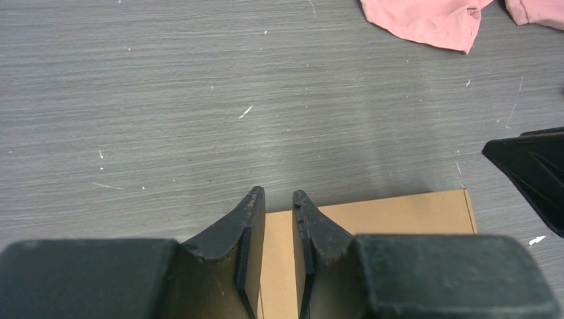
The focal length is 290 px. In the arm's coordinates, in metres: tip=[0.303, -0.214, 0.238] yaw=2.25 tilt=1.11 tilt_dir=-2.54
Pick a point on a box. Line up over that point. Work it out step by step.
Box: pixel (433, 212)
Spot straight below the gripper: (252, 215)
Error right in the picture ≈ 0.203 m
Error up in the picture ≈ 0.000 m
Picture right, in the arm's axes = (cos(yaw), sin(yaw)) = (cos(2.25), sin(2.25)) = (-0.628, 0.778)
Picture up, in the arm's axes = (-sin(yaw), cos(yaw)) = (-0.778, -0.628)
Move = error right × picture right + error up × picture up = 0.203 × (-0.628, 0.778) + 0.000 × (-0.778, -0.628) = (-0.127, 0.158) m
Goal = tip + move = (0.303, -0.214) + (-0.127, 0.158) = (0.176, -0.056) m
Distance to move = √((-0.127)² + 0.158²) = 0.203 m
Already lined up (within 0.02 m)? 0.203 ≥ 0.02, so no
